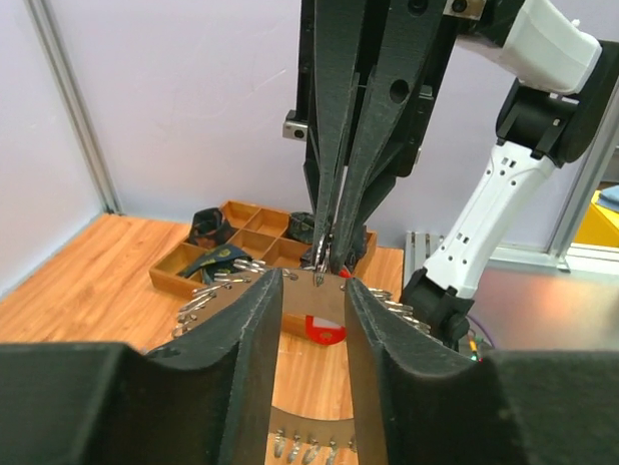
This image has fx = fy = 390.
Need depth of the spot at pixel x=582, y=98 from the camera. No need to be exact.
41 centimeters
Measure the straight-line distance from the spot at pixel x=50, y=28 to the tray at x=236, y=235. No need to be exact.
53 centimeters
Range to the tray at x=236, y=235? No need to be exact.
78 centimeters
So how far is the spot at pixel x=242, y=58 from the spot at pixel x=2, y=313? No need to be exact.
62 centimeters
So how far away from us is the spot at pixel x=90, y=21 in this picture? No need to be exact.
74 centimeters
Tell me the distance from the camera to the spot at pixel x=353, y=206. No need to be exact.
17 centimeters
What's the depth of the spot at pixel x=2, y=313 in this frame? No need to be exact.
68 centimeters
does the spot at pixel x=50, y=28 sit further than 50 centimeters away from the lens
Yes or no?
Yes
